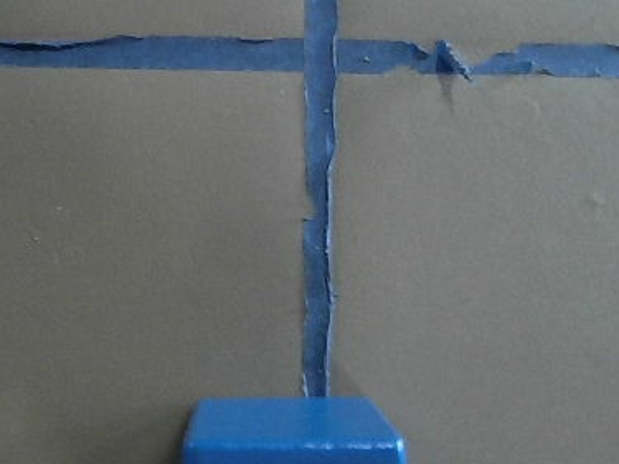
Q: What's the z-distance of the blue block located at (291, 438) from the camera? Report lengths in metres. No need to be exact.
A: 0.18
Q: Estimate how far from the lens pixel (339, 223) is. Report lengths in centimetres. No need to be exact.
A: 22
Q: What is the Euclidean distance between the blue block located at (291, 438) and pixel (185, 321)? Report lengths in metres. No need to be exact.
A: 0.06
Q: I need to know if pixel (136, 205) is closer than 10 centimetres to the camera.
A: no
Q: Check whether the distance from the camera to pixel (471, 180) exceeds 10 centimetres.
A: yes
